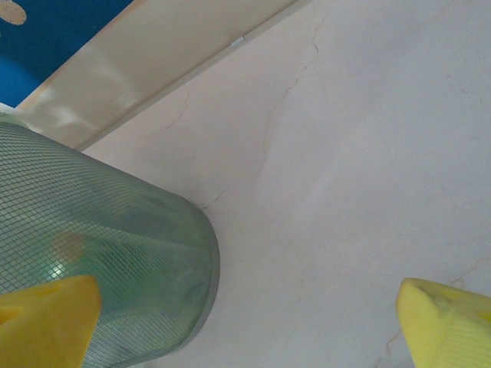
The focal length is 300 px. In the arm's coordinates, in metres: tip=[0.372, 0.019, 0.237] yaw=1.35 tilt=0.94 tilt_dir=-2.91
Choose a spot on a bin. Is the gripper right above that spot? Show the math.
Bin: pixel (100, 253)
Going straight down, the gripper lands at: (374, 293)
Error right in the image ≈ -0.172 m
Error up in the image ≈ 0.027 m
Image right, in the arm's axes = (cos(yaw), sin(yaw)) = (cos(1.35), sin(1.35)) = (0.219, 0.976)
Image up, in the arm's axes = (-sin(yaw), cos(yaw)) = (-0.976, 0.219)
Move = error right · image right + error up · image up = -0.172 · (0.219, 0.976) + 0.027 · (-0.976, 0.219) = (-0.064, -0.162) m
Goal = tip + move = (0.372, 0.019) + (-0.064, -0.162) = (0.308, -0.143) m
Distance to move = √((-0.064)² + (-0.162)²) = 0.174 m
Lined up (within 0.02 m)? 0.174 ≥ 0.02, so no
